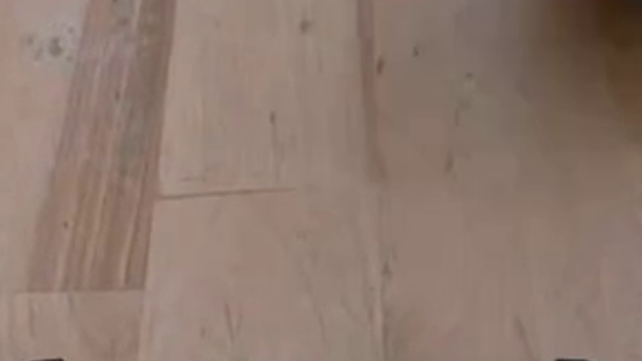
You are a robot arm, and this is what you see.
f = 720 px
How far does the camera sit from pixel (609, 333), in cm? Leave out the unit. -> 12.6
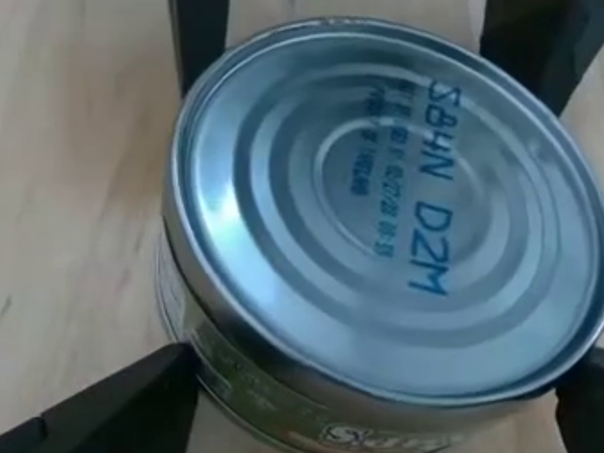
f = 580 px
How far does the camera sit from pixel (471, 207), in cm? Leave out the unit. -> 9.2
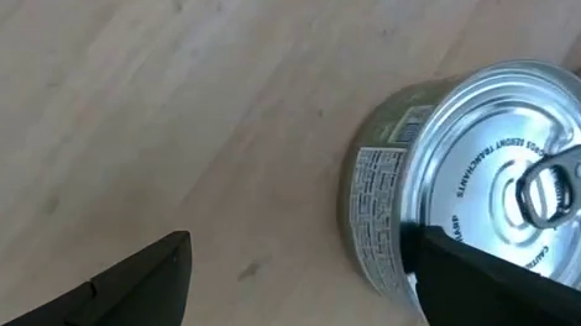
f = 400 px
How far does the camera sit from pixel (92, 154), in cm? Leave out the unit. -> 10.6
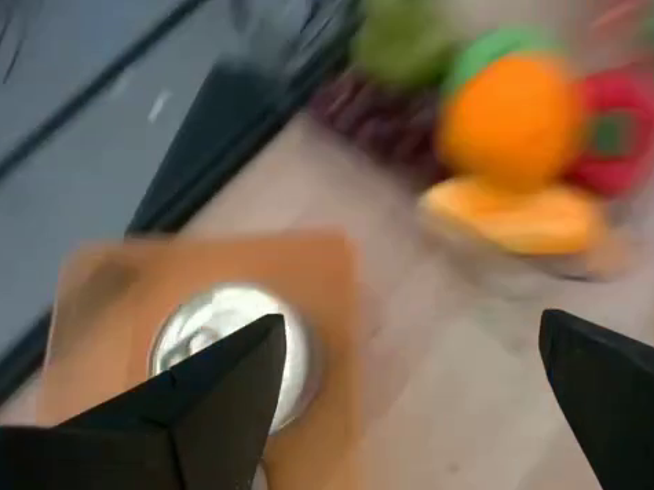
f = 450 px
How far does the camera sit from pixel (554, 359), in cm? Leave out the unit. -> 9.5
